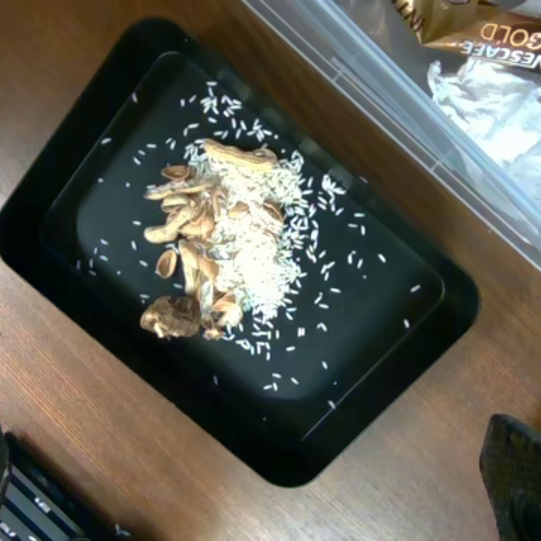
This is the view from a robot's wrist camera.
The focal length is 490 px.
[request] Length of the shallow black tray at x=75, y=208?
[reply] around 10.8 inches
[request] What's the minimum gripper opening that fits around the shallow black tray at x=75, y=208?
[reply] around 7.6 inches
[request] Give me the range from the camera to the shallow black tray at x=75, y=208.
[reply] around 13.7 inches
